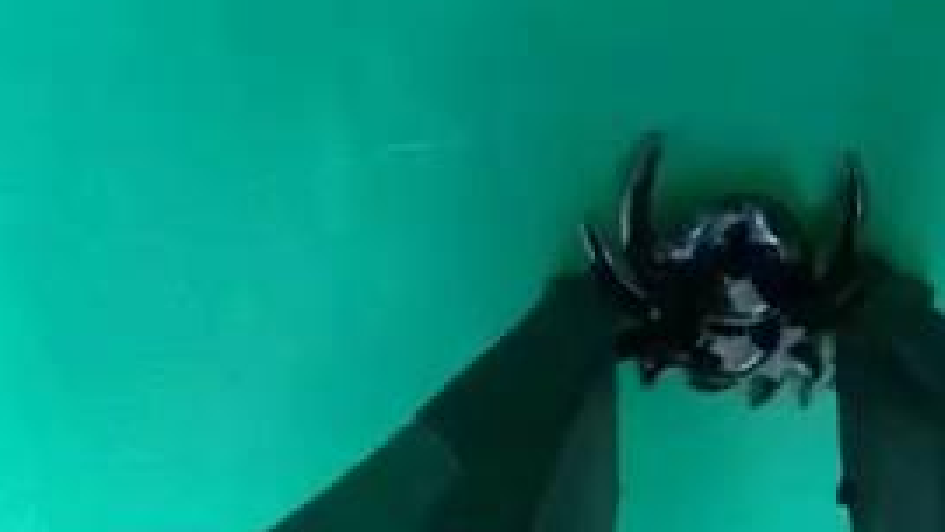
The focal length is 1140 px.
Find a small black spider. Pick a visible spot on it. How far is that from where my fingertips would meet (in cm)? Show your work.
Where the fingertips would meet: at (727, 333), depth ≈ 11.0 cm
Small black spider: at (733, 302), depth ≈ 10.3 cm
Forward = object depth - fingertip depth = 10.3 - 11.0 = -0.7 cm
Right of the fingertips ≈ 0.0 cm
Down from the fingertips ≈ -0.4 cm
Distance = sqrt(forward^2 + right^2 + down^2) = sqrt((-0.7)^2 + 0.0^2 + (-0.4)^2) = 0.8 cm
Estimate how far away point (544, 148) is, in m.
0.103
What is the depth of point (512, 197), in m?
0.104
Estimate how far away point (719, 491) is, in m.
0.114
